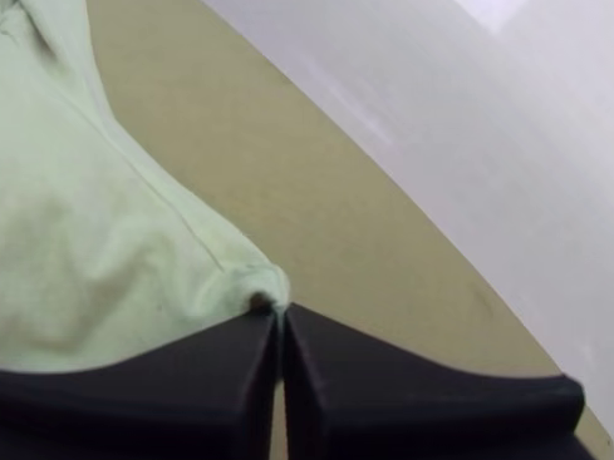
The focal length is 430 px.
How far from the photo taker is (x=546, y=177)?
450 mm

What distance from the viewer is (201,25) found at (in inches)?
15.31

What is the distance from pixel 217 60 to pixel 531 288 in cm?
45.5

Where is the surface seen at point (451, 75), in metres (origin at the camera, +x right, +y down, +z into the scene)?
(0.170, -0.177, 0.460)

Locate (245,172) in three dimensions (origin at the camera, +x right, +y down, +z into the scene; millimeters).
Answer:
(-41, -38, 285)

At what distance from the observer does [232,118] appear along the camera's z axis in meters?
0.316

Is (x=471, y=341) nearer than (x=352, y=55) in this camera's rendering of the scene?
Yes

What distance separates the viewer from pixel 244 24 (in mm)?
539

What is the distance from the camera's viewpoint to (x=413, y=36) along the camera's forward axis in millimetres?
462

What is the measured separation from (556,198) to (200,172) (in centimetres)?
41.3

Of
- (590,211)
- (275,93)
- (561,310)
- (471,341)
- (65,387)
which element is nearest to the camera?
(65,387)

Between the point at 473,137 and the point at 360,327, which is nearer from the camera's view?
the point at 360,327

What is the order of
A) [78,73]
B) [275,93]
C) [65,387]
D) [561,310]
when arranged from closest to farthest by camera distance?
1. [65,387]
2. [78,73]
3. [275,93]
4. [561,310]

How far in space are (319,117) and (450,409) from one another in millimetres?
400

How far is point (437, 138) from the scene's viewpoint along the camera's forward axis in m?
0.491

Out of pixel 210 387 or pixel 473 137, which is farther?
pixel 473 137

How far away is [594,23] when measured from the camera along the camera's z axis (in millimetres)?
365

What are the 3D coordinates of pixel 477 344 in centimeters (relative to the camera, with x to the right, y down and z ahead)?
(14.4, 9.8, 33.7)

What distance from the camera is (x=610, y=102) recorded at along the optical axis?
38.7 cm

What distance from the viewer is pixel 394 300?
30.0cm

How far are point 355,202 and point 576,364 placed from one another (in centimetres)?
42.5

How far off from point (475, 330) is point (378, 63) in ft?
1.071

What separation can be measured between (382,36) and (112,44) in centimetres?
32.4
